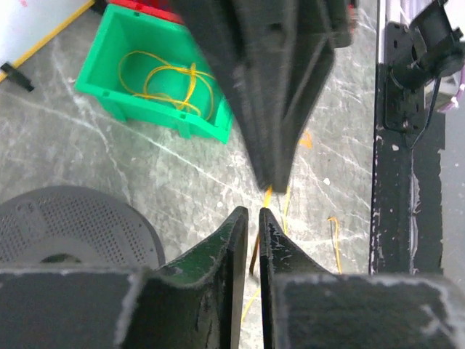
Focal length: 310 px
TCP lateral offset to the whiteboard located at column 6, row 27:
left by 31 cm
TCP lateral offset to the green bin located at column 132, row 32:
left by 17 cm
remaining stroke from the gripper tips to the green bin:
32 cm
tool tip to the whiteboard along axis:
29 cm
